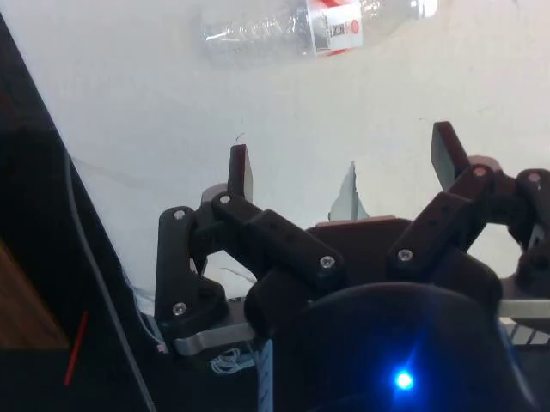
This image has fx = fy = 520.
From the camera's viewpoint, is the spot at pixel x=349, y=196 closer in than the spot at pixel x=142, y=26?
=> no
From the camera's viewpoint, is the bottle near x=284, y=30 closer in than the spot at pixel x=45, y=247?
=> yes
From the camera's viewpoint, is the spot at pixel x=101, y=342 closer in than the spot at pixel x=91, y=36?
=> no
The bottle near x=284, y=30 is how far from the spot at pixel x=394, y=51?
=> 4.9in
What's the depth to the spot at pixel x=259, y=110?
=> 25.1in
